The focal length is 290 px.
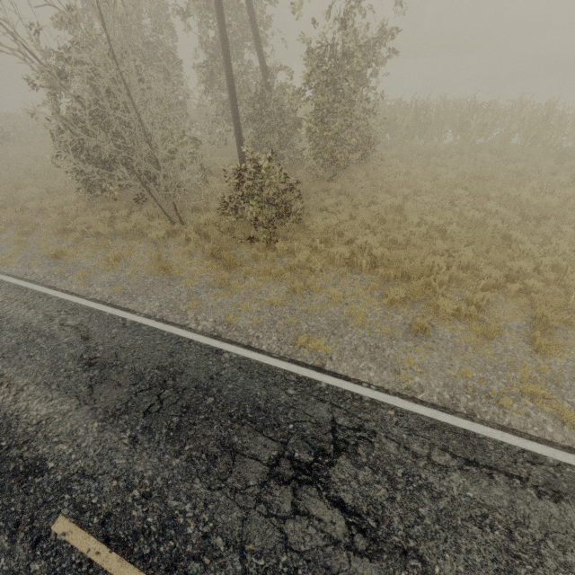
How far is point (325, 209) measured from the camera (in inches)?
421

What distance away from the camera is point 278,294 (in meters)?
7.74

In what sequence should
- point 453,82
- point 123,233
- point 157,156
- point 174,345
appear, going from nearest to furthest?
point 174,345 → point 157,156 → point 123,233 → point 453,82

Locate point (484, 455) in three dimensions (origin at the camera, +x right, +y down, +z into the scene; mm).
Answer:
(3103, 2636, 4523)

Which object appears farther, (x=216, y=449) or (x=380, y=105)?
(x=380, y=105)

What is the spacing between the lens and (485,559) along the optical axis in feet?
12.0

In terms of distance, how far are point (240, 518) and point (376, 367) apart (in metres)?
3.54

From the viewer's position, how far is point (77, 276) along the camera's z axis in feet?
29.9

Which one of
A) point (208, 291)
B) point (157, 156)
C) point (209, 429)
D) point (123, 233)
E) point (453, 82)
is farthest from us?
point (453, 82)

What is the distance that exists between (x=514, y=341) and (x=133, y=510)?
767 cm

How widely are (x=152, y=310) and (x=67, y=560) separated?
16.1ft

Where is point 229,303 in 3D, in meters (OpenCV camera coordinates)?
(-1.55, 0.42, 7.67)

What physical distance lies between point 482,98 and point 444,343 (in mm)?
22663

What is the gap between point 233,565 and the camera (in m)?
3.80

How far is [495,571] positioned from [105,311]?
8944mm

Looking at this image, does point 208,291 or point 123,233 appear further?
point 123,233

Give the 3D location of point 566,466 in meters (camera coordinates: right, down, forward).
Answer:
(4.21, 2.70, 4.34)

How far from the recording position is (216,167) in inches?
558

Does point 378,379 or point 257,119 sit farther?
point 257,119

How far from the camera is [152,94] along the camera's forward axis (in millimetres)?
9125

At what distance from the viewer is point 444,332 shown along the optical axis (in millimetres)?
6410

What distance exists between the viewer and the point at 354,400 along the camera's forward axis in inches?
210
